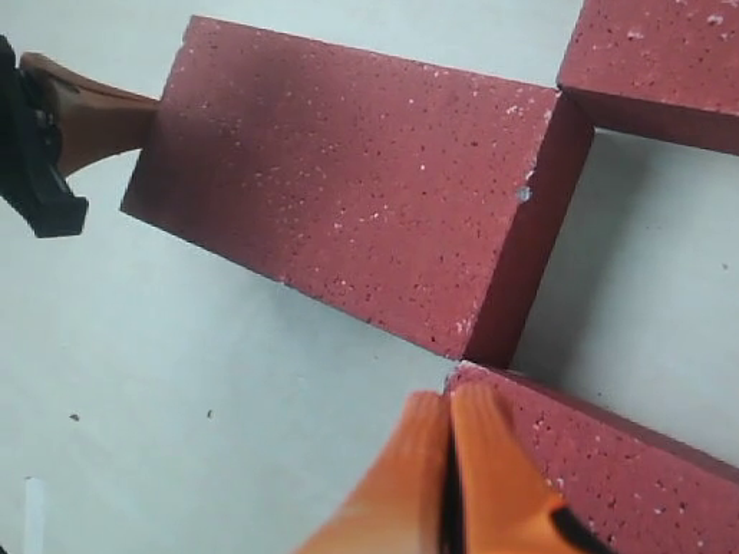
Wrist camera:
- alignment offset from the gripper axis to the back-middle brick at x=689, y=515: right 0.078 metres, then down 0.090 metres
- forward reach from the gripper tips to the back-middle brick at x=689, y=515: 0.086 metres
